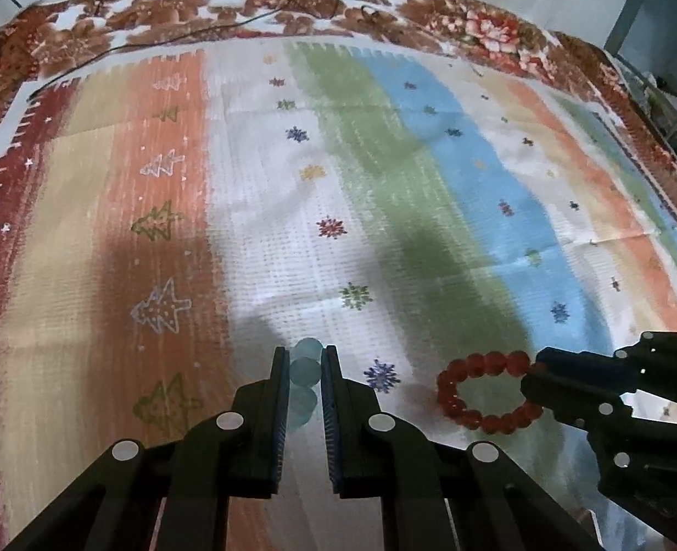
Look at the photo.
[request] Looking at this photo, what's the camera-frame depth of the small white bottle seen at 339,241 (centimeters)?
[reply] small white bottle not visible
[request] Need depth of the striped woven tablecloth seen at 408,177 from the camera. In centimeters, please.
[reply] 30.8 cm
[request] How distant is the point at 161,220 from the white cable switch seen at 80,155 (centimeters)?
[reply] no white cable switch visible
